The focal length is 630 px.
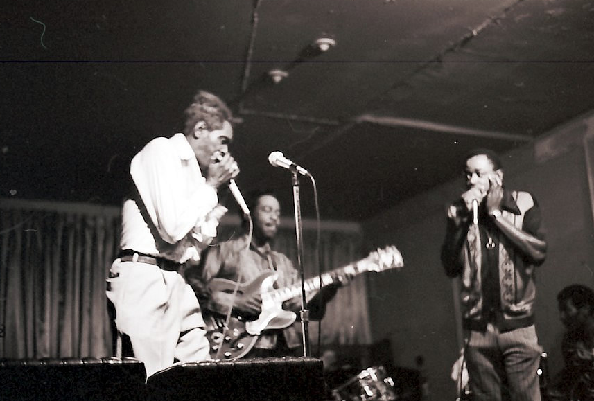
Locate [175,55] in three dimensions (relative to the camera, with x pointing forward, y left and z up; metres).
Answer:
(2.32, 0.45, 0.54)

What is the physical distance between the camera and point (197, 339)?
2159 millimetres

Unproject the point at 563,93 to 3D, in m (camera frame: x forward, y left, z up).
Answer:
(2.61, -1.12, 0.45)

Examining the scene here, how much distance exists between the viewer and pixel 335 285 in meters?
2.37

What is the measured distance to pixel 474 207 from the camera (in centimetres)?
251

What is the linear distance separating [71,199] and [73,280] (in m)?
0.29

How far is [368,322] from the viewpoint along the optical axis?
2.41 meters

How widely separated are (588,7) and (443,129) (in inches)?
28.1

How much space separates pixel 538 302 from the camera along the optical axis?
2472 mm

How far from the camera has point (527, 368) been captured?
2367 mm

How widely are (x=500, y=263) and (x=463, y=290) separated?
18cm

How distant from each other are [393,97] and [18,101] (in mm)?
1423

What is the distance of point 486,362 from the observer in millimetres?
2374

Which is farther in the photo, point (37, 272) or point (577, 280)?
point (577, 280)

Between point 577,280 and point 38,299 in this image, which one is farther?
point 577,280

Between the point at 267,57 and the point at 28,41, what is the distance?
853 millimetres

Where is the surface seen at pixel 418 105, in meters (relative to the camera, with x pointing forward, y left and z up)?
(2.57, -0.50, 0.39)

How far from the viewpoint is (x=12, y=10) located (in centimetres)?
212

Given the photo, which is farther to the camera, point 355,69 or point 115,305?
point 355,69

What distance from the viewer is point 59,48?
7.34 ft

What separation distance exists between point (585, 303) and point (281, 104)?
1.47 meters
